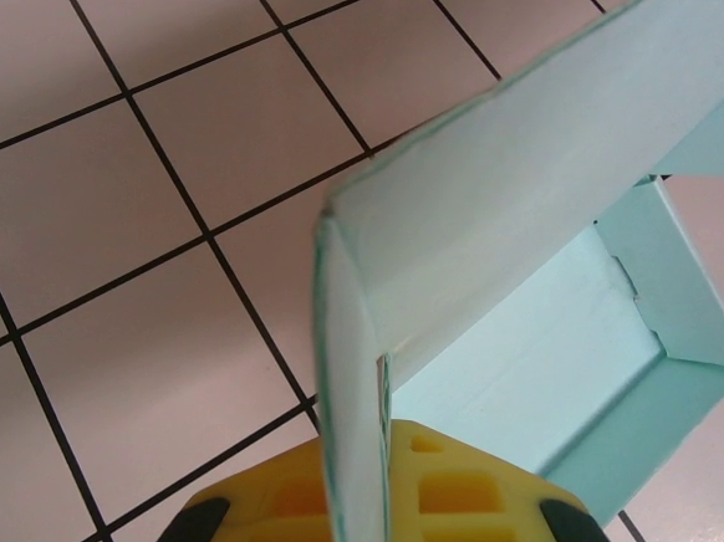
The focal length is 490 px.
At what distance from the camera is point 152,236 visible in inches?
10.00

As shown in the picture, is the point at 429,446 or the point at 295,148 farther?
the point at 295,148

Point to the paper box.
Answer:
(524,203)

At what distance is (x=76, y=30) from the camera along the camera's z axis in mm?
288

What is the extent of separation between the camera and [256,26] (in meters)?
0.30

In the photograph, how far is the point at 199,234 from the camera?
256 mm

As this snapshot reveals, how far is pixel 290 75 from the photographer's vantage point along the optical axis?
0.29 metres

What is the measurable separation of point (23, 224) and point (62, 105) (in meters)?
0.07

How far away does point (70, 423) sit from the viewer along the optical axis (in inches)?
8.81

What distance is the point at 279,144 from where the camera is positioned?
276mm

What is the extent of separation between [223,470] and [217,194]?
0.14 m

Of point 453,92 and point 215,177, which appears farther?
point 453,92

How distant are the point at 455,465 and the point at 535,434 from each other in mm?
180

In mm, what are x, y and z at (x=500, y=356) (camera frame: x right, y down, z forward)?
(67, 41, 235)

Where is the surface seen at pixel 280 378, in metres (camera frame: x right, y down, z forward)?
(-0.039, 0.052, 0.237)

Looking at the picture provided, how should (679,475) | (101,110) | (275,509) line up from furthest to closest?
(101,110) → (679,475) → (275,509)

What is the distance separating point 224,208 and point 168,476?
133 mm

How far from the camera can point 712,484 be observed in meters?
0.24
